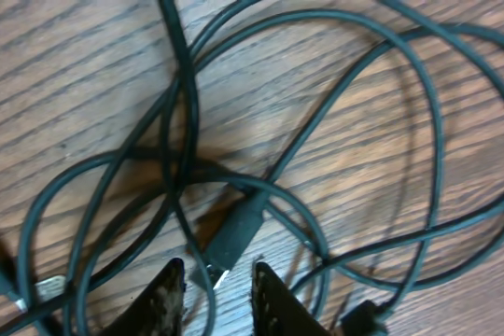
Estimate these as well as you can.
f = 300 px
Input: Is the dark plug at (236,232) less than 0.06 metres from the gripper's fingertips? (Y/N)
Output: Y.
